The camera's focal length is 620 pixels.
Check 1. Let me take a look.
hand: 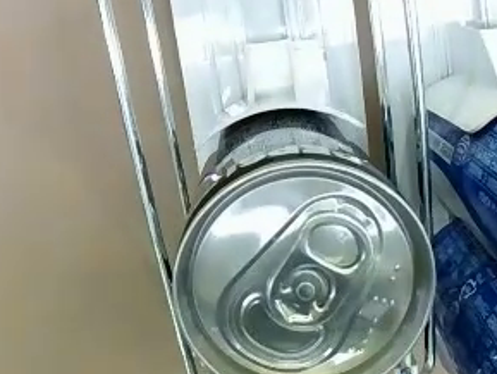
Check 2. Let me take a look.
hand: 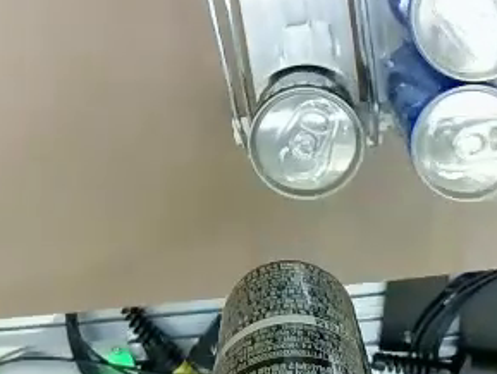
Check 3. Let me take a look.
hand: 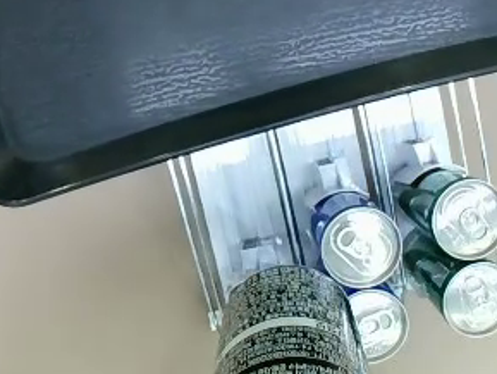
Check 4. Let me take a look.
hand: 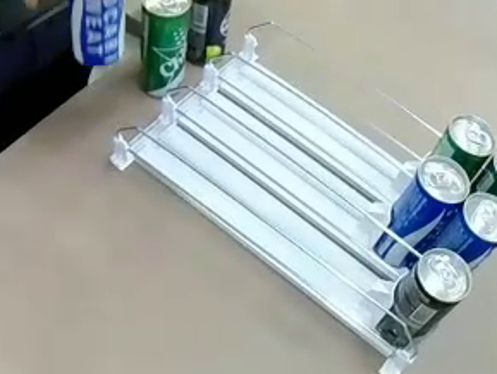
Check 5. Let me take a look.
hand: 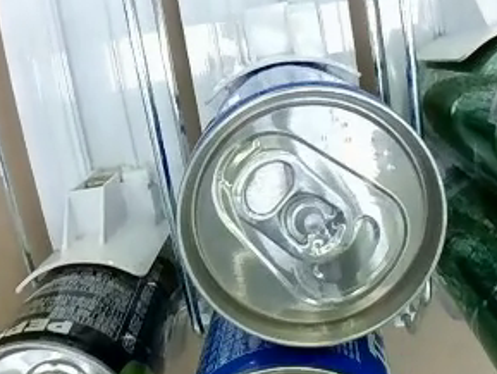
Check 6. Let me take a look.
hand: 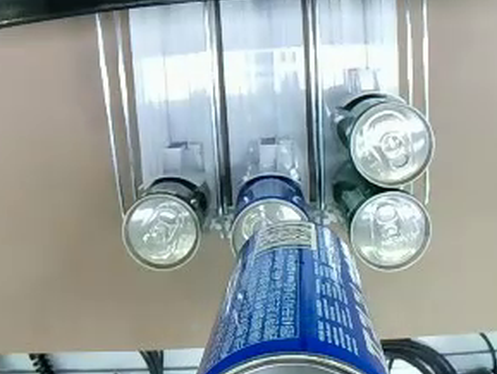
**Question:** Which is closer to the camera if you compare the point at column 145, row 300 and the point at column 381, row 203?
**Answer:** point at column 381, row 203

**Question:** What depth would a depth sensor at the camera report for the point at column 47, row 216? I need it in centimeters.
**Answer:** 53.4

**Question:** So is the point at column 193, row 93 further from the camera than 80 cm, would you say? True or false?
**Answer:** False

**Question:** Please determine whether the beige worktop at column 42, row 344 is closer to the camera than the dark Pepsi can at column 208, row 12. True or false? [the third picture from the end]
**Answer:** True

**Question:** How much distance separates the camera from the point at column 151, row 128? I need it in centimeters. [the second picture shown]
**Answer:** 41.5

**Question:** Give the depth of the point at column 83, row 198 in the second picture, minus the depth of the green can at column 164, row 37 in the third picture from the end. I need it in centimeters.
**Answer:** -21.4

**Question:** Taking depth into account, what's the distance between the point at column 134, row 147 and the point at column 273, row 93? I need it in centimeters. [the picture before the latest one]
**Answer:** 14.6

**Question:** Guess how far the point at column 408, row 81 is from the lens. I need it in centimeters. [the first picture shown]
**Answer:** 22.3

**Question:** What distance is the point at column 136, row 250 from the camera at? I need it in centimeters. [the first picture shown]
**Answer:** 25.1

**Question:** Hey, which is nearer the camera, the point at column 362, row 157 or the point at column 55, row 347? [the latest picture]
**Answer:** point at column 362, row 157

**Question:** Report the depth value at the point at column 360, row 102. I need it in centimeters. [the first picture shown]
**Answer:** 22.5

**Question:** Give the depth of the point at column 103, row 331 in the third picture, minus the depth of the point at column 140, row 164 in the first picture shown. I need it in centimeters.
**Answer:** 30.8

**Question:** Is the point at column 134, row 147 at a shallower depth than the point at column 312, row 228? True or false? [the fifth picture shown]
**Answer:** False

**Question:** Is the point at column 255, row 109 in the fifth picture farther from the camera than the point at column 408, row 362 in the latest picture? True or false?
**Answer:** False

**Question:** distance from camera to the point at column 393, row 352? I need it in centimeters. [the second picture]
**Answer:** 62.0

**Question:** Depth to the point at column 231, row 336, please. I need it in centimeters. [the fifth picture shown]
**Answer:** 14.1

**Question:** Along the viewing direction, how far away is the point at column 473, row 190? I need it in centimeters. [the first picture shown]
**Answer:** 16.3

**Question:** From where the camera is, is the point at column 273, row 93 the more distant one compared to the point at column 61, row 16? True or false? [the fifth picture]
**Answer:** False

